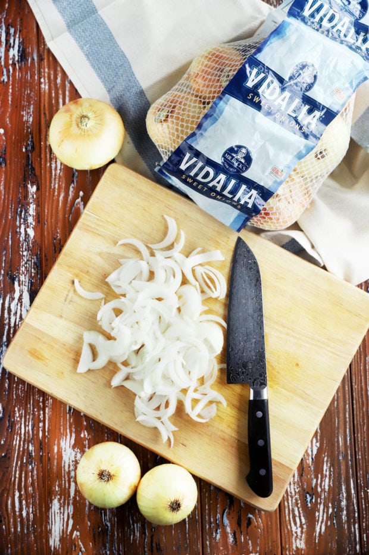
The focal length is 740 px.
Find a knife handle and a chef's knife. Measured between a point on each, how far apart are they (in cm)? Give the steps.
Knife handle: pixel (259, 448), depth ≈ 84.3 cm
Chef's knife: pixel (250, 360), depth ≈ 85.5 cm
Offset in the image plane ≈ 10.0 cm
Depth offset = 85.5 − 84.3 = 1.2 cm
Straight-line distance = √(offset in the image plane² + depth offset²) = √(10.0² + 1.2²) = 10.1 cm
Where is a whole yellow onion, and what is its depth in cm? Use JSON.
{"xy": [86, 133], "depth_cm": 86.5}
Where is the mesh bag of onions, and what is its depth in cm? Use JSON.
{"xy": [202, 99], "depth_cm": 85.5}
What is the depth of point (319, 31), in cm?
81.6
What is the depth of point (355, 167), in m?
0.912
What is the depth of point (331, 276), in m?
0.879
